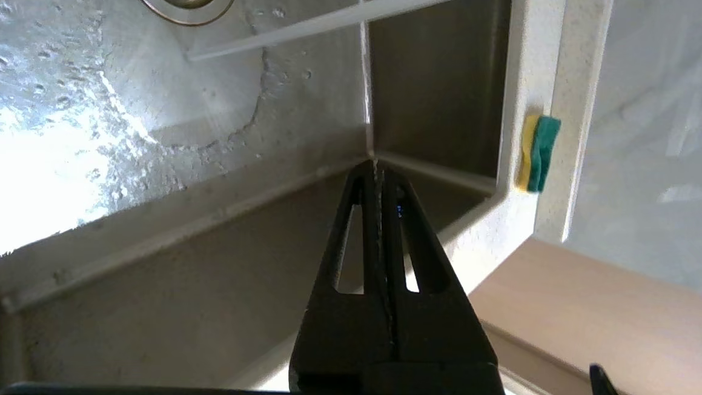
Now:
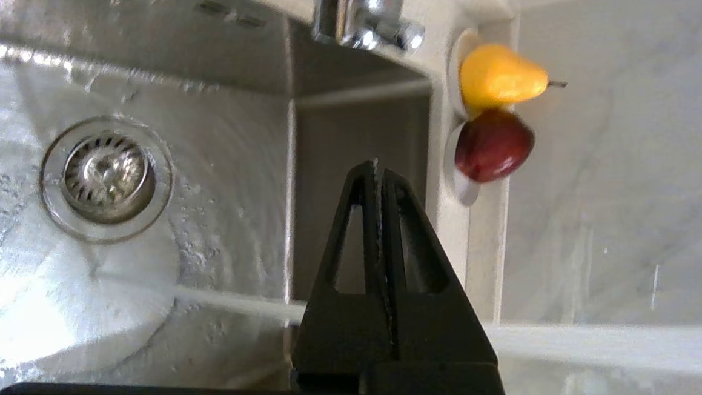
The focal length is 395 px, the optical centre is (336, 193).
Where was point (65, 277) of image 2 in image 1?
[163, 58]
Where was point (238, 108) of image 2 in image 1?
out of view
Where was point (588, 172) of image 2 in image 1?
out of view
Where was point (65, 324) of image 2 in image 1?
[173, 102]
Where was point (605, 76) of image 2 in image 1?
out of view
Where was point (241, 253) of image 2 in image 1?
[317, 44]
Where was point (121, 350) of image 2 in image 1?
[223, 129]
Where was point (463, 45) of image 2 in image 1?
out of view
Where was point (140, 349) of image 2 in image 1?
[238, 130]
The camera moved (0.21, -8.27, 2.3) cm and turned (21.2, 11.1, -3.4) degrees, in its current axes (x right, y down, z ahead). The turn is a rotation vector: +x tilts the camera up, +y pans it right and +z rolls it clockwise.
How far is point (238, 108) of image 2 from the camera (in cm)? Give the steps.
In image 1: out of view, so can't triangulate
Depth ≈ 50.6 cm
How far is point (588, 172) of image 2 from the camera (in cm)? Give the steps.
In image 1: out of view, so can't triangulate
Depth ≈ 48.0 cm
